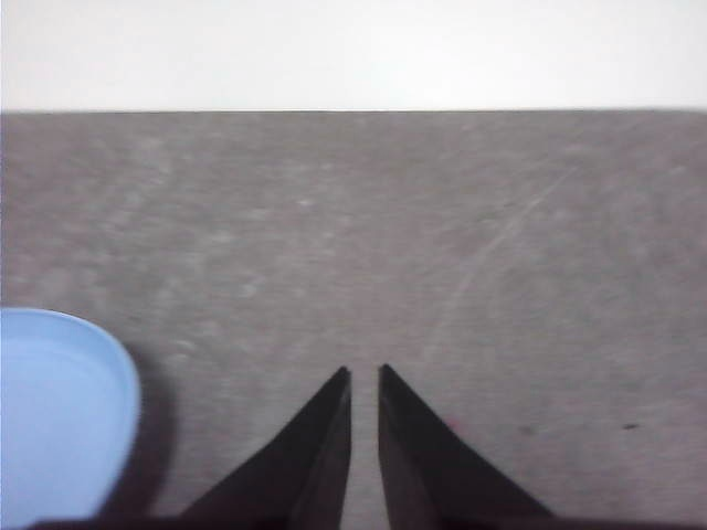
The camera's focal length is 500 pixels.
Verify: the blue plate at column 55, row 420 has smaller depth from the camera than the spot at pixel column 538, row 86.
yep
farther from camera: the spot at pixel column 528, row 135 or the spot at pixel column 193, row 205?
spot at pixel column 528, row 135
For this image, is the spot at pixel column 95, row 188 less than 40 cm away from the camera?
nope
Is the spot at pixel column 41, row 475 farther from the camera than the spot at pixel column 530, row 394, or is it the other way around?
spot at pixel column 530, row 394
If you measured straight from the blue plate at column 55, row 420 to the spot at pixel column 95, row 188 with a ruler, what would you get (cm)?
30.0
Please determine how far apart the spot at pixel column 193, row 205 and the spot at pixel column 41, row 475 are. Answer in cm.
27.4
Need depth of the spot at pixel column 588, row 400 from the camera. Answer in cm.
26.9
